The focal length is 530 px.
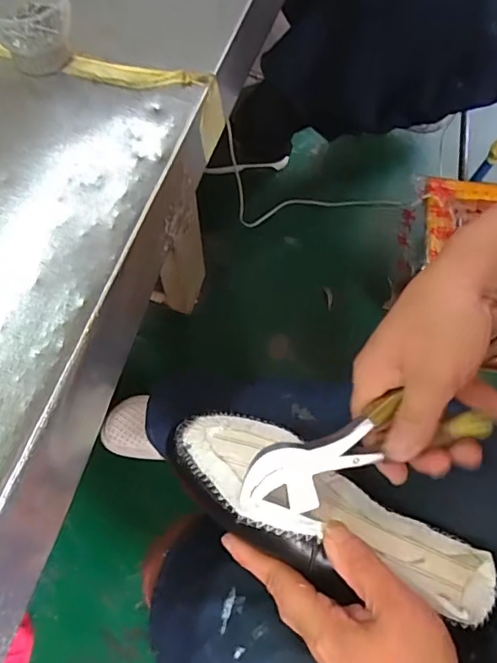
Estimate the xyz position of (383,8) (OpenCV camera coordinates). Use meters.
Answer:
(0.221, -0.532, 0.870)

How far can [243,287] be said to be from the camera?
1079mm

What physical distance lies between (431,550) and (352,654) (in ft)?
0.291

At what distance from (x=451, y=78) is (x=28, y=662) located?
3.497ft

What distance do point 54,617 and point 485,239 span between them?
864 mm

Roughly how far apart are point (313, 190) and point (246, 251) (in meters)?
0.260

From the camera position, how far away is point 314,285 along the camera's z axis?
109.2cm

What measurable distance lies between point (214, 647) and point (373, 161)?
3.539 ft

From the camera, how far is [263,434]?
1.274ft

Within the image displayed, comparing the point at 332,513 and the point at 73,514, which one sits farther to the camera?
the point at 73,514

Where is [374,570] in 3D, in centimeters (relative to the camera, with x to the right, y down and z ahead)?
(7.4, 14.2, 31.7)

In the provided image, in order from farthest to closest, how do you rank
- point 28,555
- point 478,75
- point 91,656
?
point 91,656
point 478,75
point 28,555

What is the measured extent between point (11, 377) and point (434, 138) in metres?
1.127

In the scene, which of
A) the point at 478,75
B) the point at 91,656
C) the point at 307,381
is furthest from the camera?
the point at 307,381

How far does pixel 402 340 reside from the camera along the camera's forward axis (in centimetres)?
31.0

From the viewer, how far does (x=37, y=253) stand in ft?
1.102

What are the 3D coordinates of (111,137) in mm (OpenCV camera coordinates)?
(-97, -137, 370)

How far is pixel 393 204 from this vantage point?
45.32 inches

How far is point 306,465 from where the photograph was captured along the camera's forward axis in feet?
1.090

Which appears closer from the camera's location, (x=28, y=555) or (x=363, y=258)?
(x=28, y=555)

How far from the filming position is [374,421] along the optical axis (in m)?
0.334

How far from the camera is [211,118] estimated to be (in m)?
0.400

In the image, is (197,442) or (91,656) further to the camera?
(91,656)
